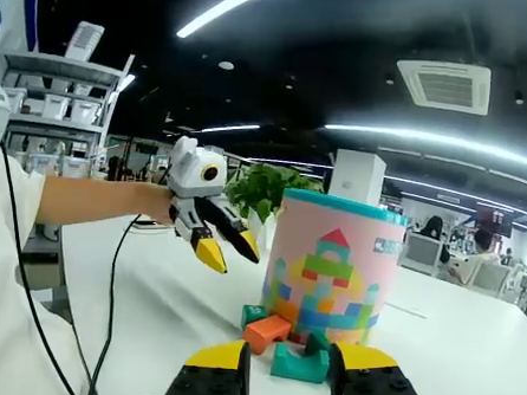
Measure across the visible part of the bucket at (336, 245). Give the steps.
Real span ≈ 18.2 cm
Edges: (269, 259), (392, 284)
Span in pixels = √((392 − 269)² + (284 − 259)²) = 126 px
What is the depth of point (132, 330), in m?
0.245
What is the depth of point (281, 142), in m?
5.709
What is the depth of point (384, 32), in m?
1.640
